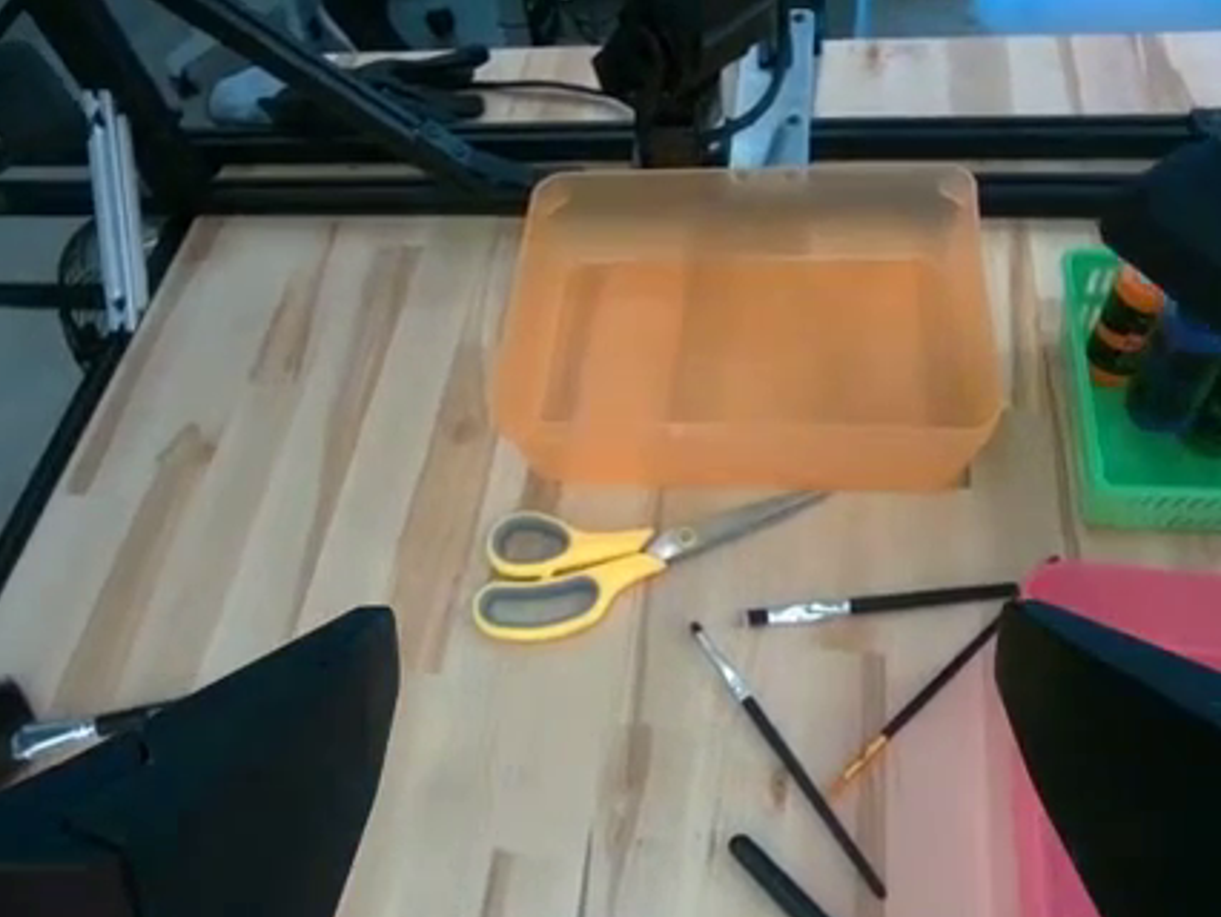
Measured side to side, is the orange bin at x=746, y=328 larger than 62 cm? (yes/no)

No

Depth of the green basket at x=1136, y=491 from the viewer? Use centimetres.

Approx. 42.5 cm

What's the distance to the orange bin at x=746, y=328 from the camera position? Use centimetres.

Approx. 56.9 cm

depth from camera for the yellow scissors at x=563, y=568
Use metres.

Approx. 0.491 m

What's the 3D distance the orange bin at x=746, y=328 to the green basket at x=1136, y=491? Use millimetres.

Approx. 238 mm

